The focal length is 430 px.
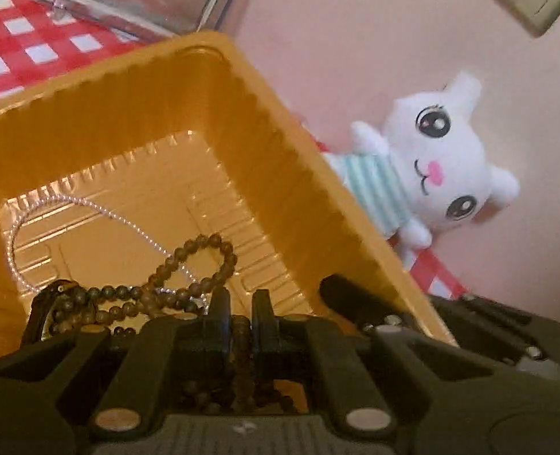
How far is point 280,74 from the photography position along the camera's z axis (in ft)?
1.57

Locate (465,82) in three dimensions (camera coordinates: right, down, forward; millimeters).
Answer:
(169, -126, 342)

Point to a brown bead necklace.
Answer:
(192, 266)

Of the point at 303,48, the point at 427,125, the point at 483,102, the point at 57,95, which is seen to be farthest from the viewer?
the point at 303,48

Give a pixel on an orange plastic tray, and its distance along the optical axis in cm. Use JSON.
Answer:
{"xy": [72, 83], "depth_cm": 22.4}

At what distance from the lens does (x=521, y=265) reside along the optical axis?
0.40 meters

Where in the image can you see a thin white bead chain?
(95, 207)

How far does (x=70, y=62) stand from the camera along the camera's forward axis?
0.36 m

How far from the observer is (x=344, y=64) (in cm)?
42.9

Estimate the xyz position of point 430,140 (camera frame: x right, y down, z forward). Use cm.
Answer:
(12.1, -6.8, 32.2)

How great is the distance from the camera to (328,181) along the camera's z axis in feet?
0.73

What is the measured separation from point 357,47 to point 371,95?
5.3cm

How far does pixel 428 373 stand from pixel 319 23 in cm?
42.7

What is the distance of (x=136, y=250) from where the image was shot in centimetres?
25.5

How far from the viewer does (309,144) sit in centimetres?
23.3

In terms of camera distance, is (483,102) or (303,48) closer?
(483,102)

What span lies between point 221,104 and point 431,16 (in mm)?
235

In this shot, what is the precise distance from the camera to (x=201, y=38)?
25.8cm

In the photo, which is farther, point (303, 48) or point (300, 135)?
point (303, 48)

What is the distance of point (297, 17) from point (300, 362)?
42.6 cm
